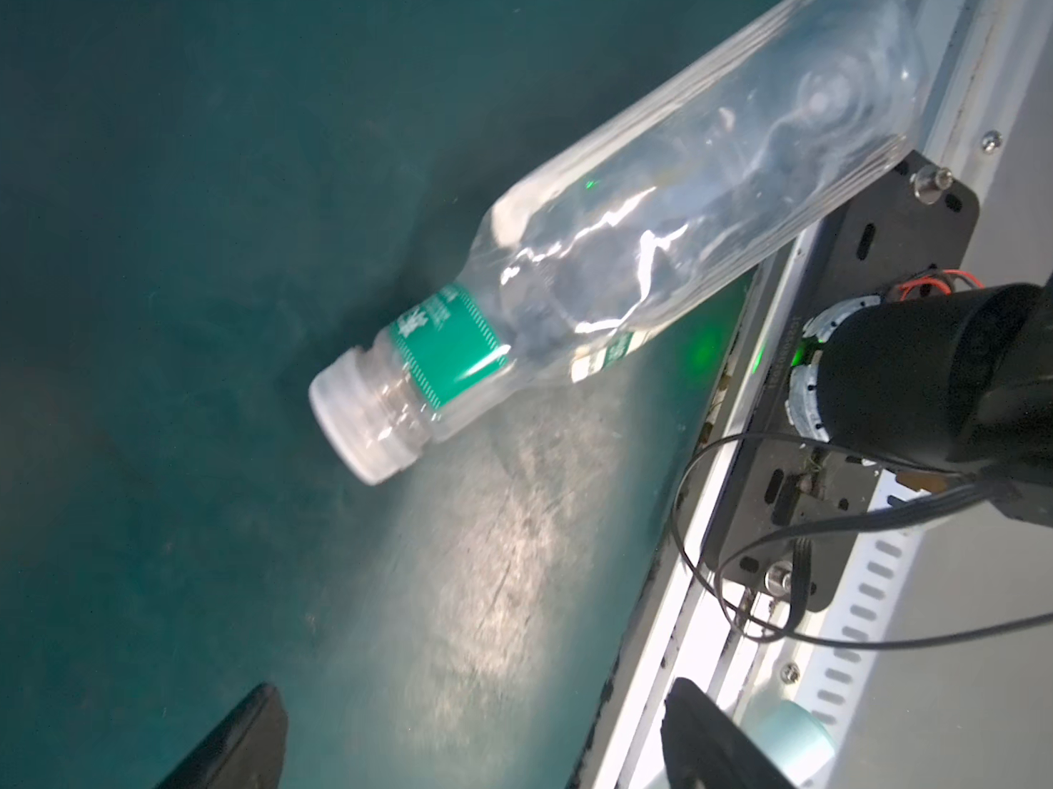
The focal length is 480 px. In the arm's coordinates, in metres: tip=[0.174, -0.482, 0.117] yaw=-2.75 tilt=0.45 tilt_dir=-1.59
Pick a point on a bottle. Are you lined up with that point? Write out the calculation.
Bottle: at (649, 215)
Where the gripper would land: (419, 536)
Error right in the image ≈ 0.064 m
Error up in the image ≈ 0.103 m
Image right, in the arm's axes = (cos(yaw), sin(yaw)) = (cos(-2.75), sin(-2.75)) = (-0.924, -0.382)
Image up, in the arm's axes = (-sin(yaw), cos(yaw)) = (0.382, -0.924)
Move = error right × image right + error up × image up = 0.064 × (-0.924, -0.382) + 0.103 × (0.382, -0.924) = (-0.020, -0.120) m
Target = tip + move = (0.174, -0.482) + (-0.020, -0.120) = (0.154, -0.602) m
Length of the move = √((-0.020)² + (-0.120)²) = 0.122 m
Lined up (within 0.02 m)? 0.122 ≥ 0.02, so no
